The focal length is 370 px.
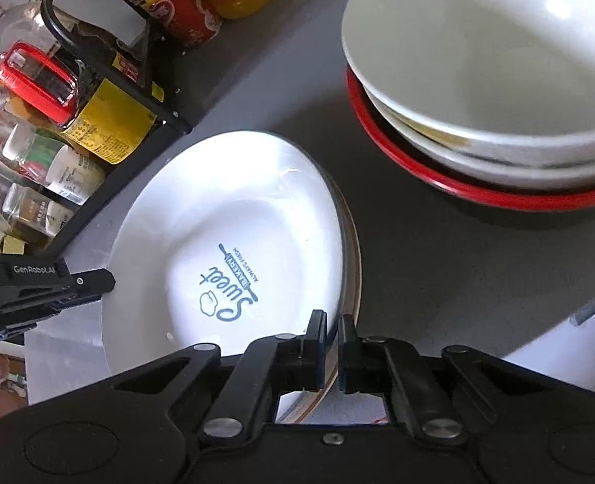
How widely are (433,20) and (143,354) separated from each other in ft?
0.82

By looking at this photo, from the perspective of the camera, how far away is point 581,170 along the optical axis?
88 mm

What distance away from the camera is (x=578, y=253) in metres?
0.15

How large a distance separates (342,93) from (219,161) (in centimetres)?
11.7

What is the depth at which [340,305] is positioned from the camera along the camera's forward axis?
135mm

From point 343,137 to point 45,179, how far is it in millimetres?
336

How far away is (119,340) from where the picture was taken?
202 mm

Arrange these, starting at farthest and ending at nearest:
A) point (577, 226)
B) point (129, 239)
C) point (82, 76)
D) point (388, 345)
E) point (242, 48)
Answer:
point (242, 48)
point (82, 76)
point (129, 239)
point (577, 226)
point (388, 345)

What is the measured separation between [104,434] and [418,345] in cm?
16.2

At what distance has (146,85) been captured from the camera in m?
0.31

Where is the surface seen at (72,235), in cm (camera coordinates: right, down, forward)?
(-28.5, -0.6, 40.9)

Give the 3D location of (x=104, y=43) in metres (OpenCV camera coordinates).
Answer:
(-0.198, -0.194, 0.297)

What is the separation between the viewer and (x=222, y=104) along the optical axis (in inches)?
13.24

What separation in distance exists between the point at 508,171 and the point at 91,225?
43.1cm

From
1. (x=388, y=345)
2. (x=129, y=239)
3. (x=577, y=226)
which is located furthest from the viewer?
(x=129, y=239)

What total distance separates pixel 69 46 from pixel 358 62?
0.821ft

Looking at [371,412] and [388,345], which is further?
[371,412]

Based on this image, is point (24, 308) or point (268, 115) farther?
point (268, 115)

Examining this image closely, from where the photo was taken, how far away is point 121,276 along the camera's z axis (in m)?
0.22

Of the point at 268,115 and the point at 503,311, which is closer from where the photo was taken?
the point at 503,311

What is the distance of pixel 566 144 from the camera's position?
0.258 ft

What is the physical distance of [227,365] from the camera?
8.9 cm

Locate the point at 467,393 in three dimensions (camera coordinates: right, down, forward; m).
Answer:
(0.035, 0.032, 0.068)
